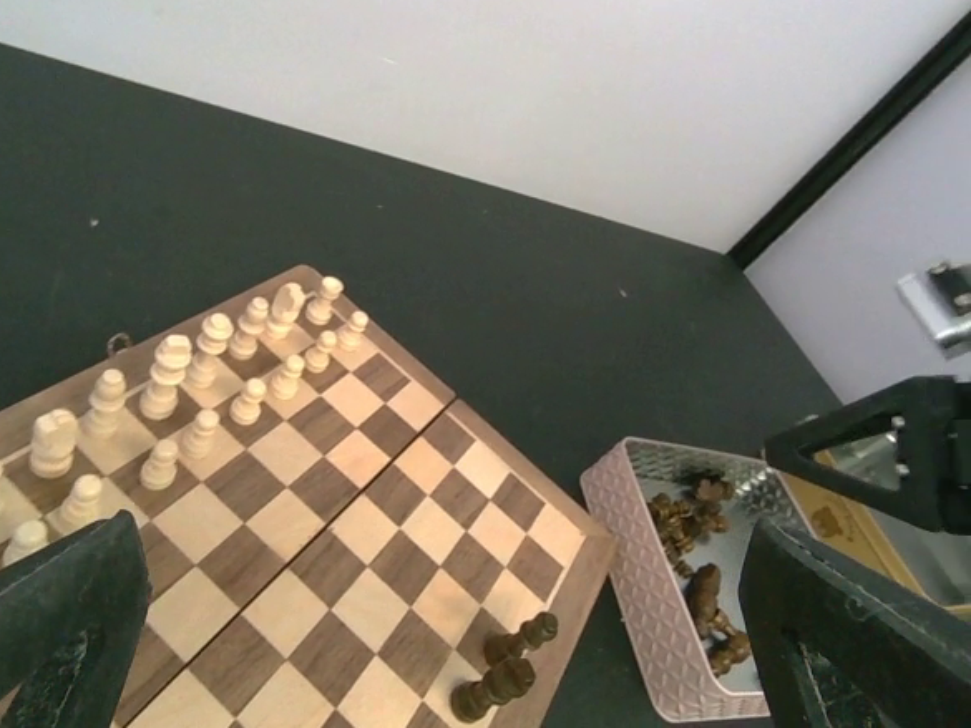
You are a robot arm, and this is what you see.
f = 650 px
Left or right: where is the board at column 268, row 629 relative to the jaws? left
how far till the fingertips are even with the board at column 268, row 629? 12.9 cm
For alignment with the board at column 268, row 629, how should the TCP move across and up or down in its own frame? left 8.0 cm, then down 17.0 cm
